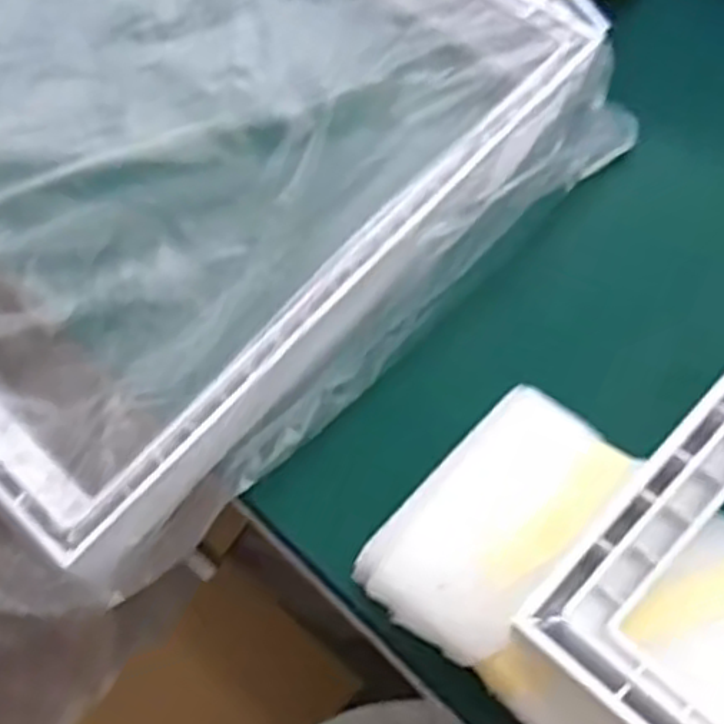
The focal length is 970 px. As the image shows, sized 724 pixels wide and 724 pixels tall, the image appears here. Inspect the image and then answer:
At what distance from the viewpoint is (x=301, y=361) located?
335 mm

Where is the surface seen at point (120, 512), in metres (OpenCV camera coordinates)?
(-0.080, 0.050, 0.315)

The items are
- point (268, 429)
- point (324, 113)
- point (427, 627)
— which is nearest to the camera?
point (427, 627)

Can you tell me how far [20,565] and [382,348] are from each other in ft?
0.48

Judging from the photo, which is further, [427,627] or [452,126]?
[452,126]

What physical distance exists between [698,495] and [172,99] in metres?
0.26

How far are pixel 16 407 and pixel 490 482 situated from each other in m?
0.18

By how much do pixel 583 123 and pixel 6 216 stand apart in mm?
222

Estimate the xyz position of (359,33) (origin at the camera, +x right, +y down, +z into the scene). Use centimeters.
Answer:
(-0.1, -13.0, 39.3)

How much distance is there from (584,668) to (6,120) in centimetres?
31.1

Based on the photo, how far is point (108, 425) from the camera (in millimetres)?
338

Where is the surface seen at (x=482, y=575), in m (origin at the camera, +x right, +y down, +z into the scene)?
(0.035, 0.062, 0.277)

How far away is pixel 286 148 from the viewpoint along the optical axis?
0.38 meters

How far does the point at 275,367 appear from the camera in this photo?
33.1cm

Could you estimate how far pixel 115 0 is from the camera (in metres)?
0.42

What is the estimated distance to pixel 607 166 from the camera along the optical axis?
37.3cm

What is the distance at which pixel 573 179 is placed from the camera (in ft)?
1.22

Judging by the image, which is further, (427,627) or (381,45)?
(381,45)

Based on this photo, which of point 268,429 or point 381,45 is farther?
point 381,45

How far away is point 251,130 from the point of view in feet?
1.23

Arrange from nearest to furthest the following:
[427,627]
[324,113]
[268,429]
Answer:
[427,627], [268,429], [324,113]

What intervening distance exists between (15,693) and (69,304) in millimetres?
763

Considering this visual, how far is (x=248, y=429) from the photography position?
332 millimetres
